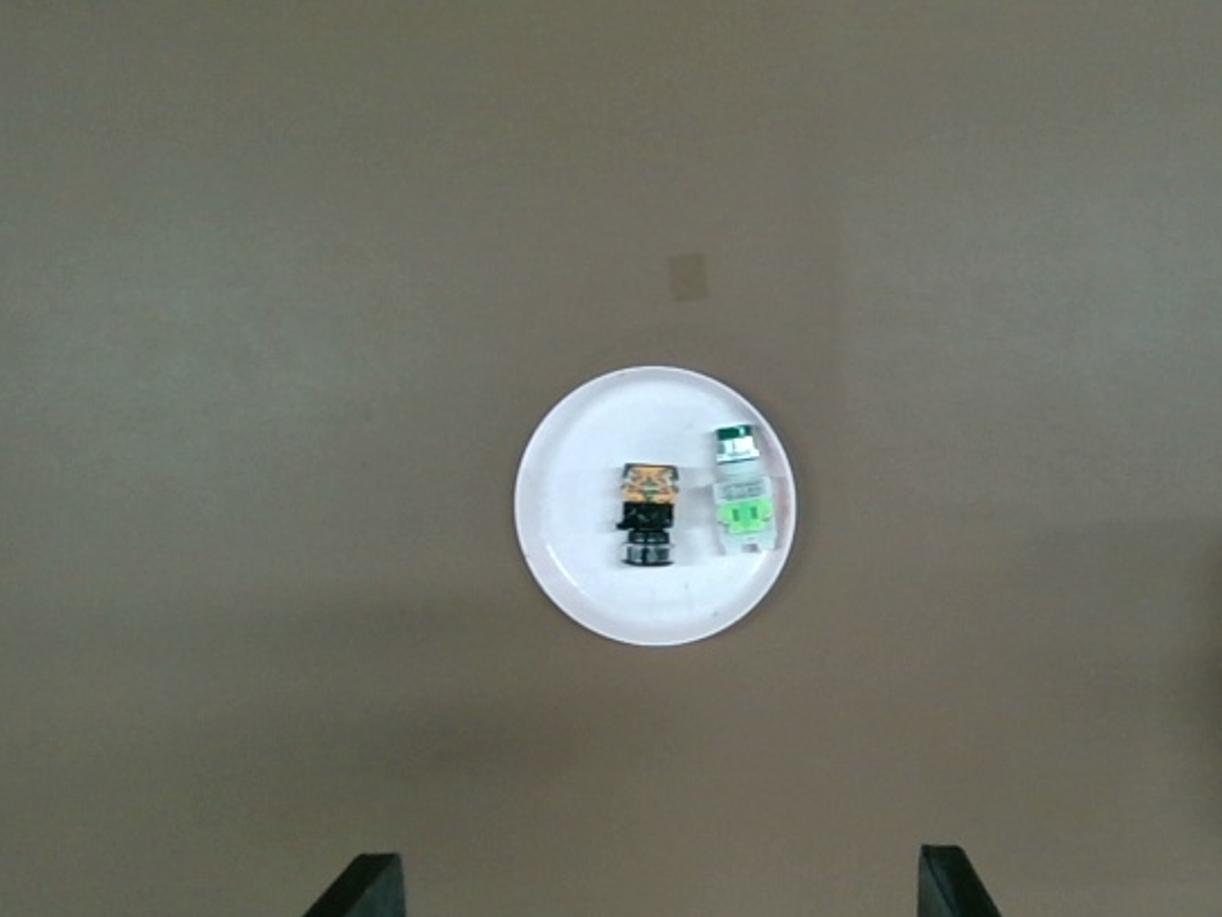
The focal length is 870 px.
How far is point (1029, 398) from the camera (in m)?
0.58
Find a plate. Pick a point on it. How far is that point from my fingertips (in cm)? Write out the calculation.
Where the fingertips would meet: at (666, 869), depth ≈ 16.4 cm
Plate: at (652, 412), depth ≈ 58.1 cm
Ahead = object depth − fingertip depth = 58.1 − 16.4 = 41.7 cm
Right of the fingertips ≈ -3.6 cm
Down from the fingertips ≈ -14.7 cm
Total distance = √(ahead² + right² + down²) = √(41.7² + (-3.6)² + (-14.7)²) = 44.4 cm
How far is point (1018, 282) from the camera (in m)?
0.57
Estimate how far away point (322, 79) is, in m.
0.56
